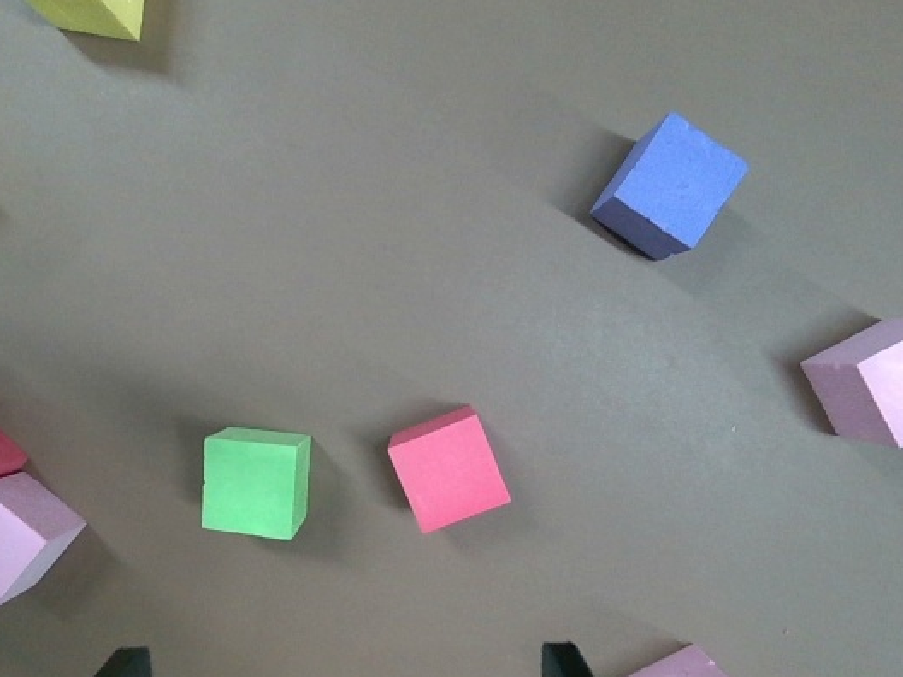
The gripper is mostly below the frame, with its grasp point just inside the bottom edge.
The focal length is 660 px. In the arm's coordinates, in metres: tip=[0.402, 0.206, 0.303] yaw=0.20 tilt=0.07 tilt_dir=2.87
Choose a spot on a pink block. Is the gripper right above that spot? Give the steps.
Pink block: at (443, 459)
Where the gripper would land: (397, 473)
Offset right in the picture: about 0.028 m
Offset up in the picture: about 0.010 m
Picture right, in the arm's axes = (cos(yaw), sin(yaw)) = (cos(0.20), sin(0.20)) = (0.980, 0.199)
Picture up, in the arm's axes = (-sin(yaw), cos(yaw)) = (-0.199, 0.980)
Move = offset right * picture right + offset up * picture up = 0.028 * (0.980, 0.199) + 0.010 * (-0.199, 0.980) = (0.025, 0.015) m
Goal = tip + move = (0.402, 0.206) + (0.025, 0.015) = (0.427, 0.221) m
Distance to move = sqrt(0.025^2 + 0.015^2) = 0.029 m
Lined up (within 0.02 m)? 0.029 >= 0.02, so no
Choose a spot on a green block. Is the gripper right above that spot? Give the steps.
Green block: at (253, 469)
Where the gripper would land: (397, 473)
Offset right in the picture: about -0.090 m
Offset up in the picture: about 0.004 m
Picture right, in the arm's axes = (cos(yaw), sin(yaw)) = (cos(0.20), sin(0.20)) = (0.980, 0.199)
Picture up, in the arm's axes = (-sin(yaw), cos(yaw)) = (-0.199, 0.980)
Move = offset right * picture right + offset up * picture up = -0.090 * (0.980, 0.199) + 0.004 * (-0.199, 0.980) = (-0.089, -0.014) m
Goal = tip + move = (0.402, 0.206) + (-0.089, -0.014) = (0.313, 0.192) m
Distance to move = sqrt((-0.089)^2 + (-0.014)^2) = 0.090 m
Lined up (within 0.02 m)? 0.090 >= 0.02, so no
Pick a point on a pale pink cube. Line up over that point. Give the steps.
Pale pink cube: at (873, 382)
Where the gripper would land: (397, 473)
Offset right in the picture: about 0.287 m
Offset up in the picture: about 0.053 m
Picture right, in the arm's axes = (cos(yaw), sin(yaw)) = (cos(0.20), sin(0.20)) = (0.980, 0.199)
Picture up, in the arm's axes = (-sin(yaw), cos(yaw)) = (-0.199, 0.980)
Move = offset right * picture right + offset up * picture up = 0.287 * (0.980, 0.199) + 0.053 * (-0.199, 0.980) = (0.271, 0.109) m
Goal = tip + move = (0.402, 0.206) + (0.271, 0.109) = (0.673, 0.315) m
Distance to move = sqrt(0.271^2 + 0.109^2) = 0.292 m
Lined up before the move (within 0.02 m)? 0.292 >= 0.02, so no
